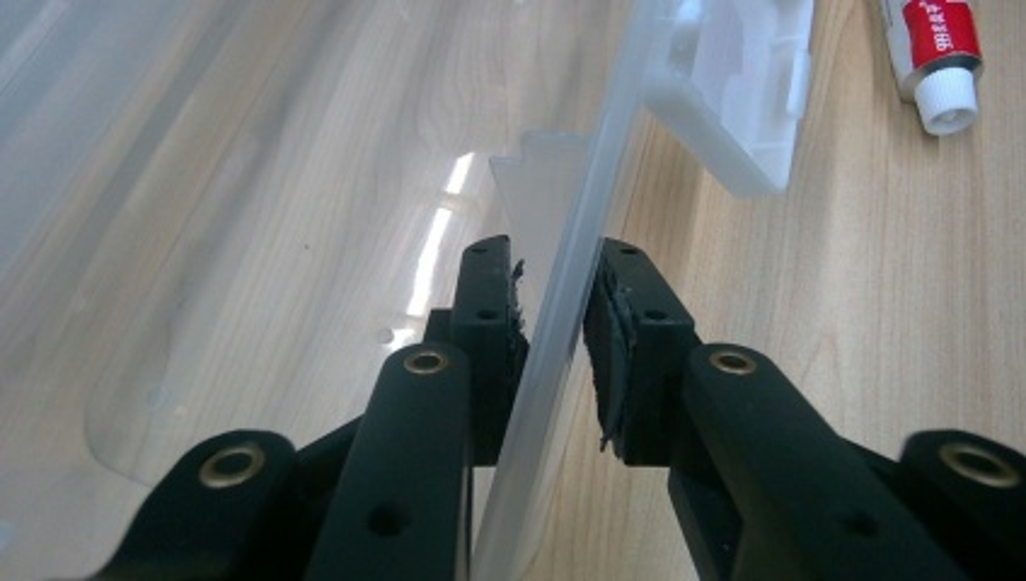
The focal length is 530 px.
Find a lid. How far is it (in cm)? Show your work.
Pixel: (944, 90)
Endpoints: (946, 68), (946, 134)
Span in pixels = 134 - 68 = 66 px
Real span ≈ 2.1 cm
Distance from the camera = focal length × real span / span in pixels = 530 × 2.1 / 66 = 16.9 cm
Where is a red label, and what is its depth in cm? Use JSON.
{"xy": [937, 42], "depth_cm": 17.4}
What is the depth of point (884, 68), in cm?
19.4
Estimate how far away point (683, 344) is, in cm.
8.0
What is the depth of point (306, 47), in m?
0.247
